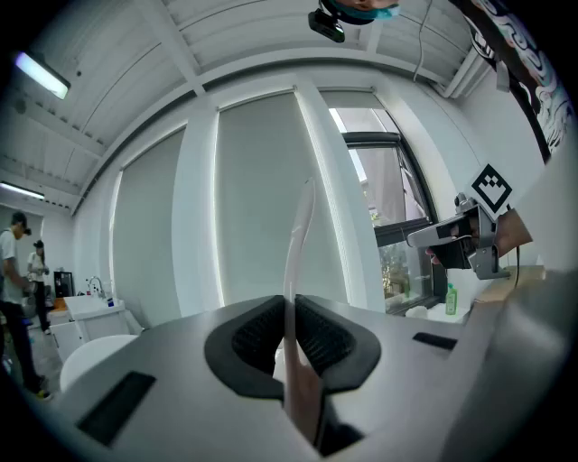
is pixel (x=200, y=283) more distant from the lens than pixel (x=377, y=173)
Answer:
Nope
I want to know how far pixel (x=298, y=115) is from the camera.
Answer:
Looks like 91.5cm.
Can you estimate how far pixel (x=192, y=207) is from pixel (x=229, y=293)?
Answer:
They're about 60.4cm apart.
Does the camera see pixel (x=413, y=209) at a greater distance than pixel (x=192, y=207)?
Answer:
Yep
How far is pixel (x=229, y=293) from me, looking through this camera?
Answer:
Depth: 81.9cm.
